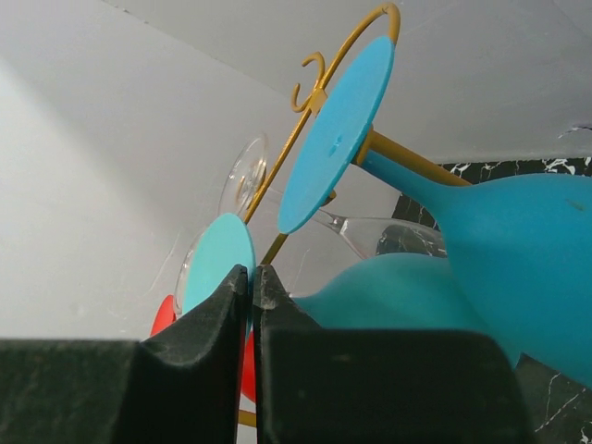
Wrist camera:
Operator: Is pixel 405,169 less than 27 centimetres from the camera?
Robot: Yes
Operator: Is pixel 110,43 less than 30 centimetres from the camera?
Robot: No
Operator: Is pixel 67,175 less than 20 centimetres from the camera?
Robot: No
Operator: Is pixel 314,108 less than 36 centimetres from the camera?
Robot: Yes
Operator: Is pixel 24,325 less than 30 centimetres from the camera?
Robot: No
